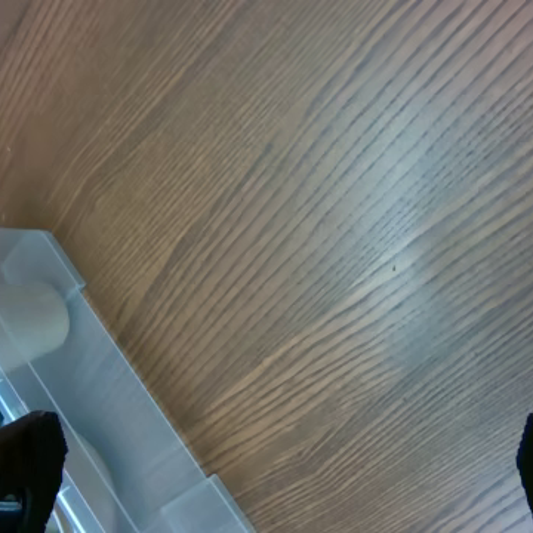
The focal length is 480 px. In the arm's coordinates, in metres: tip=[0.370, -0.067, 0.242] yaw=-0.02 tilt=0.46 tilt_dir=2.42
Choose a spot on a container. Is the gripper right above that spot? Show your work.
Container: pixel (138, 489)
Where the gripper would land: (415, 268)
Error right in the image ~ -0.242 m
Error up in the image ~ -0.223 m
Image right, in the arm's axes = (cos(yaw), sin(yaw)) = (cos(-0.02), sin(-0.02)) = (1.000, -0.020)
Image up, in the arm's axes = (-sin(yaw), cos(yaw)) = (0.020, 1.000)
Move = error right * image right + error up * image up = -0.242 * (1.000, -0.020) + (-0.223) * (0.020, 1.000) = (-0.246, -0.218) m
New position = tip + move = (0.370, -0.067) + (-0.246, -0.218) = (0.124, -0.285) m
Distance to move = sqrt((-0.246)**2 + (-0.218)**2) = 0.329 m
Lined up (within 0.02 m)? 0.329 >= 0.02, so no
